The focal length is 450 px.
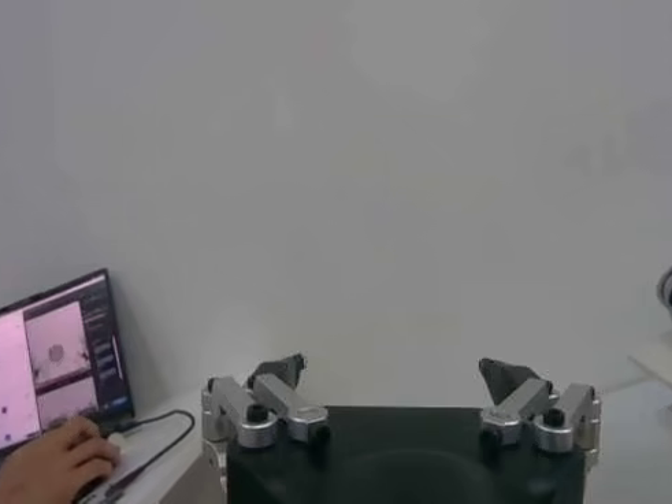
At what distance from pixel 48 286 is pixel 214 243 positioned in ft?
1.09

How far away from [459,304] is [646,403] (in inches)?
11.01

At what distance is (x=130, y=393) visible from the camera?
758 mm

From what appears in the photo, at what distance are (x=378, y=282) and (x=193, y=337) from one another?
330mm

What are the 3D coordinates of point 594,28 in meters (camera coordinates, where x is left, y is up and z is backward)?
(-0.346, 0.299, -0.570)

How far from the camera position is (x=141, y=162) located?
769mm

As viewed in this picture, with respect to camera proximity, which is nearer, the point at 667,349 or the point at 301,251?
the point at 667,349

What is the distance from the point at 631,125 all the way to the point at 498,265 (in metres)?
0.26

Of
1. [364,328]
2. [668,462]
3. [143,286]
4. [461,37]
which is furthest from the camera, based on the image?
[143,286]

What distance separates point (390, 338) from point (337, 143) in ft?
1.02

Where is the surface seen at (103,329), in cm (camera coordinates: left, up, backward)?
(38.6, -12.9, -78.3)

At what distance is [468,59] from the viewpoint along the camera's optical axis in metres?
0.62

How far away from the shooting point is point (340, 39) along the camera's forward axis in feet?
2.18

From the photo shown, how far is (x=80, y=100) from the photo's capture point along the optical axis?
0.78 metres

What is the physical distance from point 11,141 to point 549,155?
0.89 m

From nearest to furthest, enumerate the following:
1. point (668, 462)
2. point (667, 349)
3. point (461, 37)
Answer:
point (667, 349) → point (668, 462) → point (461, 37)

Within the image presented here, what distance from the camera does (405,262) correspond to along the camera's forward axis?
0.68 metres

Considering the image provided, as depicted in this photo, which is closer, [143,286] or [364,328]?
[364,328]

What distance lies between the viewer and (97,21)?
75.4cm

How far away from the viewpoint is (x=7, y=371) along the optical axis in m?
0.82

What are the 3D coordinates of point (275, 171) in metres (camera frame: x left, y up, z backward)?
(0.092, 0.125, -0.716)

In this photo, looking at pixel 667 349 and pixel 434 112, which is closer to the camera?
pixel 667 349

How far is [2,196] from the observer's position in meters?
0.84
